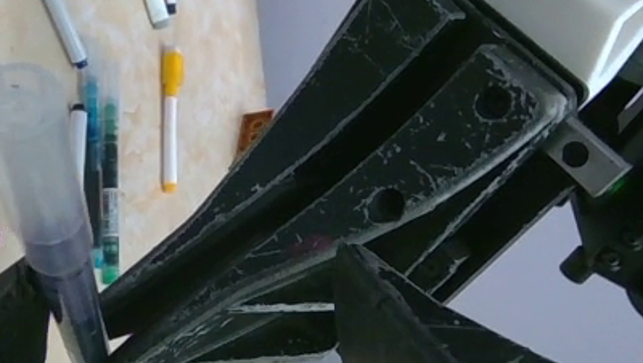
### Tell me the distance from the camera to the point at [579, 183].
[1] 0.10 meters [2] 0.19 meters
2

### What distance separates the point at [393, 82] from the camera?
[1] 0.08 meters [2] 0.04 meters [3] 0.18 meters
3

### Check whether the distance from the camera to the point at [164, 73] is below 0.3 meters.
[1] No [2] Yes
1

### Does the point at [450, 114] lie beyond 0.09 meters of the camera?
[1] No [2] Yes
2

